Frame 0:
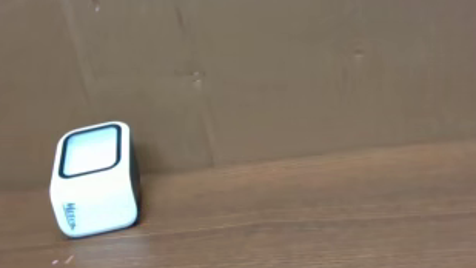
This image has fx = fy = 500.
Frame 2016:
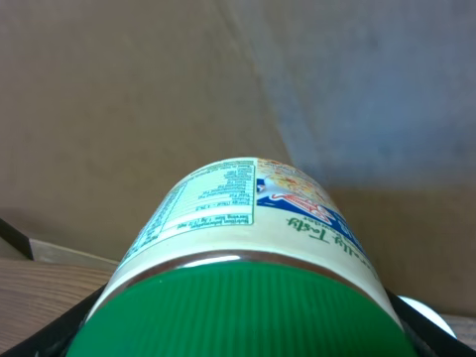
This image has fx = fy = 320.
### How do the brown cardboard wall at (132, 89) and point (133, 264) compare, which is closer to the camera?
Point (133, 264).

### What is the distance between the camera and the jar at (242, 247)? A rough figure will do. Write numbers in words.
Six centimetres.

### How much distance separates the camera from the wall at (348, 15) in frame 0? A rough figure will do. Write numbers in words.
Fifty-six centimetres.

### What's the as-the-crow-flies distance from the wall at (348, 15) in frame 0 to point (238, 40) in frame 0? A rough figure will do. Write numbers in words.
Thirteen centimetres.

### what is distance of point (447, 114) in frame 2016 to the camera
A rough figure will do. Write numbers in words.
Twelve centimetres.

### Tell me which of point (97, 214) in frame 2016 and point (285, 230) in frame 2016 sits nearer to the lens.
Point (285, 230) in frame 2016.

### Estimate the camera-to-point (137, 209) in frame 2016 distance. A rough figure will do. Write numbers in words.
Twenty-nine centimetres.

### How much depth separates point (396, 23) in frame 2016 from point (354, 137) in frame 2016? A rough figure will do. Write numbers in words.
Four centimetres.

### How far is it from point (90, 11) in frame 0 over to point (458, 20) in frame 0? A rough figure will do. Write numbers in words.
Forty-two centimetres.

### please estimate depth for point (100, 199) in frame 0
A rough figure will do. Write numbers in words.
Fifty-two centimetres.

